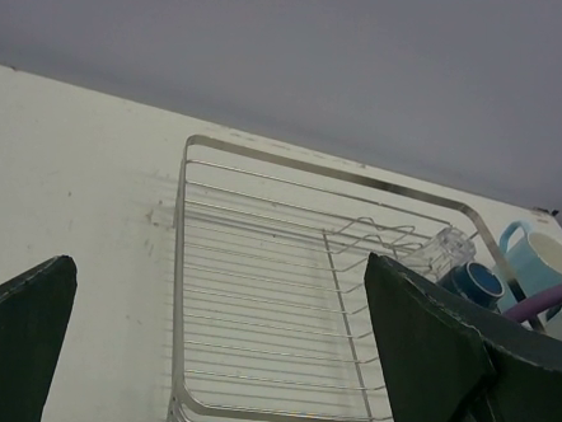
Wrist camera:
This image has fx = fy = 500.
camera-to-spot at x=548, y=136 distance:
93.0 centimeters
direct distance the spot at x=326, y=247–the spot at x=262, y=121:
26.5 centimeters
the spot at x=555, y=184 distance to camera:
102.6 centimeters
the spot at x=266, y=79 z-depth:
76.9 centimeters
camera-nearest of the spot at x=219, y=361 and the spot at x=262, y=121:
the spot at x=219, y=361
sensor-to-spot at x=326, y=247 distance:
66.7 centimeters
